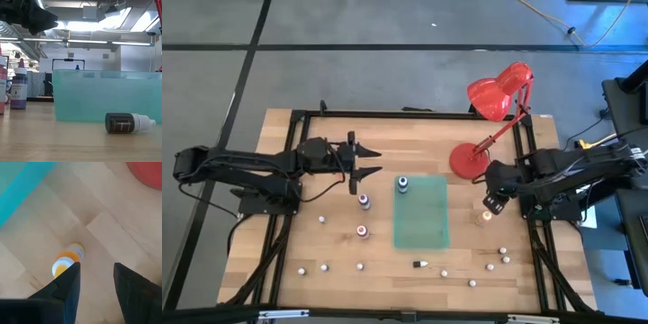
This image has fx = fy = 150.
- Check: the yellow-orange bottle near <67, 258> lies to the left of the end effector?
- yes
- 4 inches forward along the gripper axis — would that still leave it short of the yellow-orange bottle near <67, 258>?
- no
